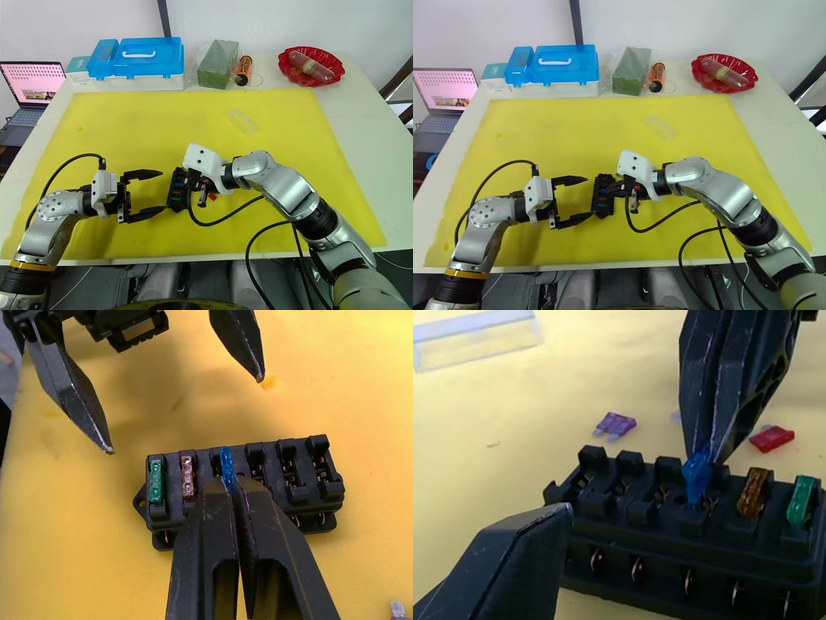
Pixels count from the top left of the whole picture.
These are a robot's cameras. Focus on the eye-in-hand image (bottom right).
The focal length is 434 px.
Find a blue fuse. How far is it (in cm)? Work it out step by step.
Pixel: (697, 472)
Edges: (697, 449), (697, 504)
Span in pixels = 504 − 449 = 55 px
Real span ≈ 1.7 cm
Distance = focal length × real span ÷ span in pixels = 434 × 1.7 ÷ 55 = 13.4 cm
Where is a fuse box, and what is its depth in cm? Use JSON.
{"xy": [701, 550], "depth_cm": 13.1}
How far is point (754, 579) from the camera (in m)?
0.13
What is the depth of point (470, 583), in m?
0.07
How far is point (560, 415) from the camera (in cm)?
26.1
